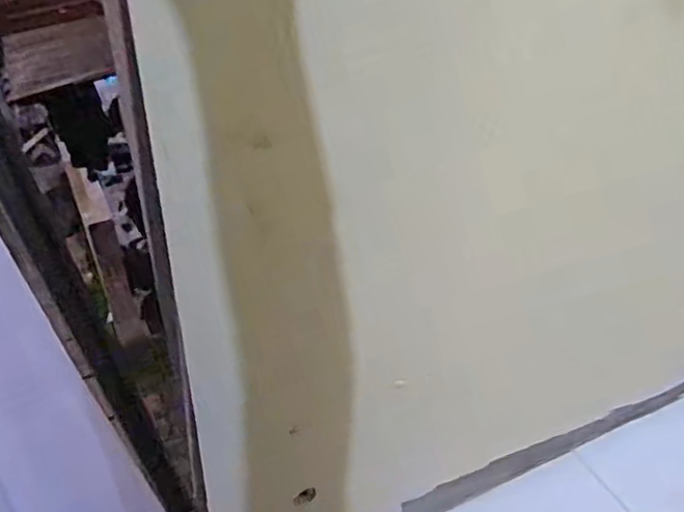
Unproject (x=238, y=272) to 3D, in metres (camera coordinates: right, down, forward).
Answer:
(-0.073, 0.014, 0.458)

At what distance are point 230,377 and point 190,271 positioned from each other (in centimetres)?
11.0

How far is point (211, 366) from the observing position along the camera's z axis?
496 millimetres

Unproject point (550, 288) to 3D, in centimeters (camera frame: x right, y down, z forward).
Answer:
(32.6, 5.4, 95.5)

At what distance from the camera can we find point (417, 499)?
770mm

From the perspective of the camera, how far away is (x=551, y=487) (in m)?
0.858

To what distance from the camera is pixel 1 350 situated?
610 mm

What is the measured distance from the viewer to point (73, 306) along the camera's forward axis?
2.101ft

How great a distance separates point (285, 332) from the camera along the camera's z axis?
1.656 feet

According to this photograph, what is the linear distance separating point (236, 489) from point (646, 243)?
66.5 centimetres

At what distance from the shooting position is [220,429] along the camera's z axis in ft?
1.743

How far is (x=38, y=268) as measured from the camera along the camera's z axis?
604 millimetres

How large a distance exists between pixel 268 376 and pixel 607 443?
66.2 cm

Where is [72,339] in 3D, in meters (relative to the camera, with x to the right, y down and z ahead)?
(-0.279, 0.090, 0.666)

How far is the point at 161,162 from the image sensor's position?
0.397 m
